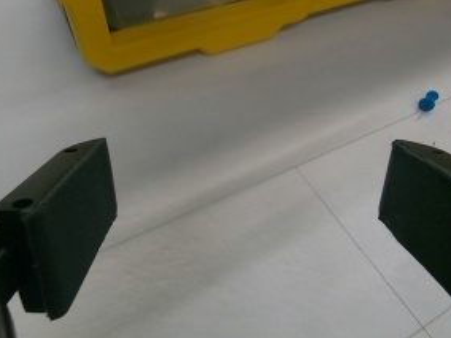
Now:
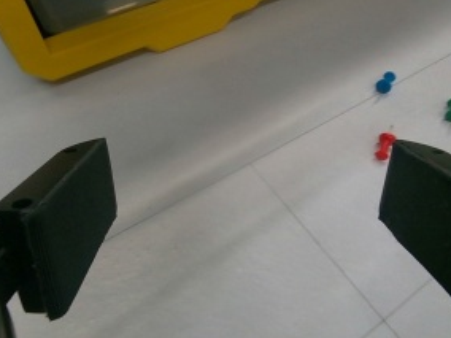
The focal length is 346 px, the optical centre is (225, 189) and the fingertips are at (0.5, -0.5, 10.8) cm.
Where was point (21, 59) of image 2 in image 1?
[87, 49]
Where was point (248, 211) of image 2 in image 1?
[292, 212]
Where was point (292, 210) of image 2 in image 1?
[335, 213]
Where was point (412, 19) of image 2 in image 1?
out of view
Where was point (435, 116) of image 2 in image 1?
out of view
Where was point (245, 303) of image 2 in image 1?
[287, 299]
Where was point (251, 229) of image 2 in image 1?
[294, 229]
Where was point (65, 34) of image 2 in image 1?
[129, 29]
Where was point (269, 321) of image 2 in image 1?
[311, 318]
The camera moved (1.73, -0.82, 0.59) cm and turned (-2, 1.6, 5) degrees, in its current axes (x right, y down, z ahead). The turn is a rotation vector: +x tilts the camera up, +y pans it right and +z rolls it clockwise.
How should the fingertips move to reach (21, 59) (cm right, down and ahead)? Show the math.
In image 1: (87, 49)
Lens distortion: small
With the camera's turn undone = (87, 49) rotated by (2, -1.6, -5) degrees = (61, 46)
Shift in x = 61 - 21 = 40 px
Pixels from centre = 61 - 225 = -164 px
Depth = (focal length · move right - pixels from centre · move ahead) / shift = (346 · 1.73 - (-164) · 0.59) / 40 = (598.58 - (-96.76)) / 40 = 695.34 / 40 = 17.4 cm
Right of the camera ≈ -10.4 cm
Down from the camera ≈ -6.6 cm
Offset = (right, down, depth) - fingertips = (-10.4, -6.6, 17.4) - (0.5, -0.5, 10.8) = (-10.9, -6.1, 6.6) cm
Between the fingers? no
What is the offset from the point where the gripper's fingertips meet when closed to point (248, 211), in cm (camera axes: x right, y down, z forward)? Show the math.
In image 1: (292, 212)
Lens distortion: small
With the camera's turn undone = (292, 212) rotated by (2, -1.6, -5) degrees = (283, 194)
Shift in x = 283 - 248 = 35 px
Pixels from centre = 283 - 225 = 58 px
Depth = (focal length · move right - pixels from centre · move ahead) / shift = (346 · 1.73 - 58 · 0.59) / 35 = (598.58 - 34.22) / 35 = 564.36 / 35 = 16.1 cm
Right of the camera = (x - centre x) · depth / focal length = (248 - 225) · 16.1 / 346 = 1.1 cm
Down from the camera = (y - centre y) · depth / focal length = (211 - 189) · 16.1 / 346 = 1.0 cm
Offset = (right, down, depth) - fingertips = (1.1, 1.0, 16.1) - (0.5, -0.5, 10.8) = (0.6, 1.5, 5.3) cm
Between the fingers? no
